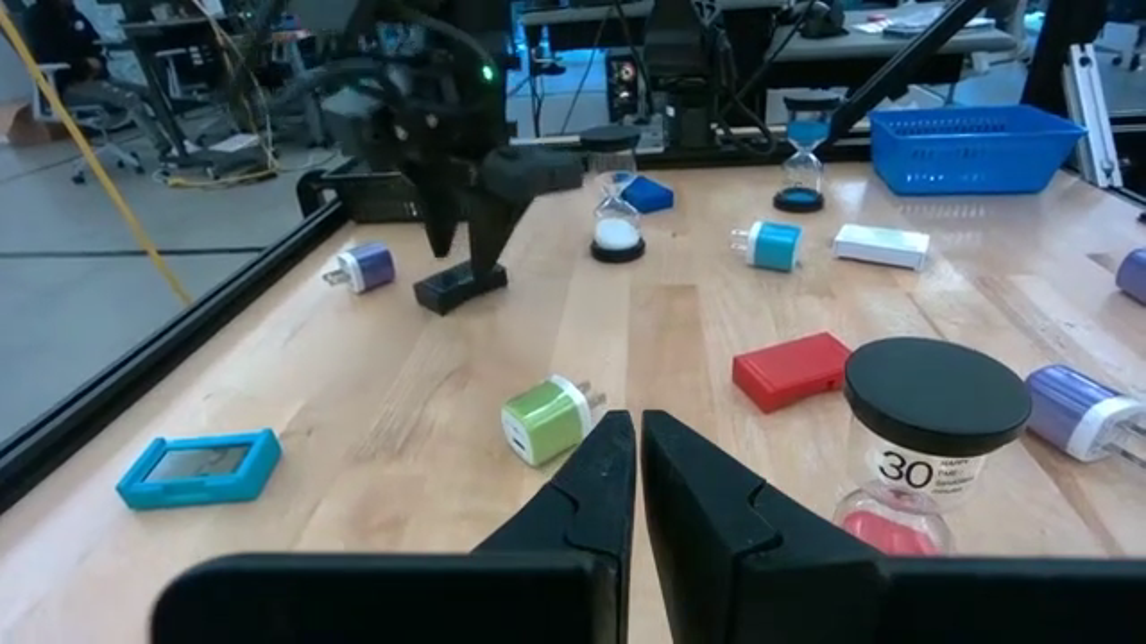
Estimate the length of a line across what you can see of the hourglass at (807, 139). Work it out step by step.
Physical span ≈ 9.9 cm
Edge pixels: (800, 211), (812, 93)
Span in the image = √((812 - 800)² + (211 - 93)²) = 119 px
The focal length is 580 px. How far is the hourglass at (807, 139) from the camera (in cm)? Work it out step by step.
Depth = focal length · physical span / span in the image = 580 · 9.9 / 119 = 48.3 cm
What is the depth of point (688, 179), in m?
0.628
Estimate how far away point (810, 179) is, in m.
0.529
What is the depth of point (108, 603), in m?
0.232
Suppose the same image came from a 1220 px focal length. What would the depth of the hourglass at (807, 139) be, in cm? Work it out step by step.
Depth = focal length · physical span / span in the image = 1220 · 9.9 / 119 = 101.5 cm
